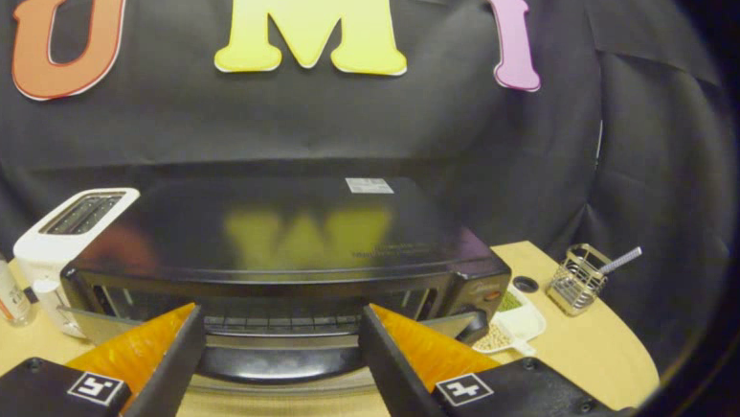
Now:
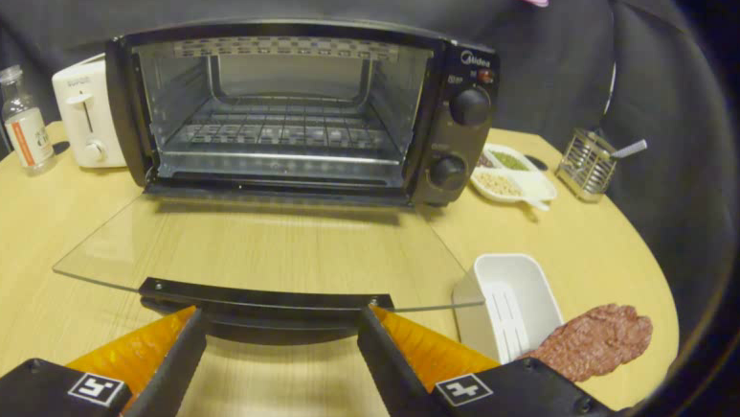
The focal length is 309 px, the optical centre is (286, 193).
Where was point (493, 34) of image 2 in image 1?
[484, 138]
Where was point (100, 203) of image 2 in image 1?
hidden
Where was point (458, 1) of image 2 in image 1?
[450, 108]
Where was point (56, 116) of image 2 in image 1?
hidden
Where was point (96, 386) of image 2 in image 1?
on the gripper
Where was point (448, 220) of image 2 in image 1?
hidden
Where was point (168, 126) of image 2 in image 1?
hidden
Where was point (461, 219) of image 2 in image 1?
hidden
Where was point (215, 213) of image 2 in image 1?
[212, 412]
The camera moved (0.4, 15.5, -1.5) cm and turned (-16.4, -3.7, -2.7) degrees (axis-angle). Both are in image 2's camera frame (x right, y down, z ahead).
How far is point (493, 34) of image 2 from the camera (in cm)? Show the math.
Same point in image 1: (484, 138)
Lens distortion: too large to triangulate
Depth by eye ≈ 48.9 cm
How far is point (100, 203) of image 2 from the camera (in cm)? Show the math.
Same point in image 1: hidden, so can't triangulate
Depth by eye ≈ 31.8 cm
